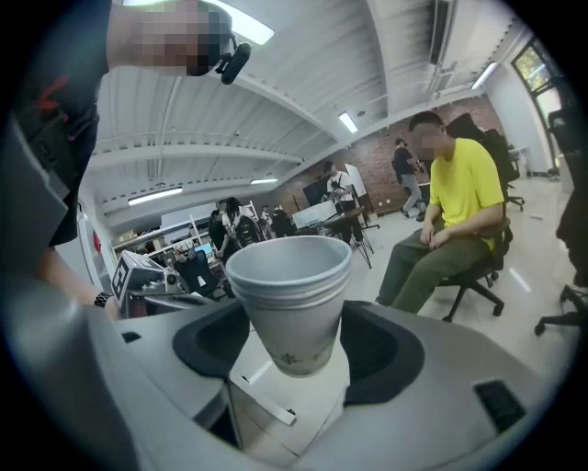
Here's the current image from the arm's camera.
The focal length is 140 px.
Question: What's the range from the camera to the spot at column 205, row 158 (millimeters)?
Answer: approx. 2512mm

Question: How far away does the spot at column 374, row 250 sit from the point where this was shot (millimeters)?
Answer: approx. 2010mm

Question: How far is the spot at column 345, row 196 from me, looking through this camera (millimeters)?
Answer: approx. 2266mm

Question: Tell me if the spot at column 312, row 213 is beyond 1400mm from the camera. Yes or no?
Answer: yes

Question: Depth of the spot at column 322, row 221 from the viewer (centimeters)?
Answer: approx. 186.8cm

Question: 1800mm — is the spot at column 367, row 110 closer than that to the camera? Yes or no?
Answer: no

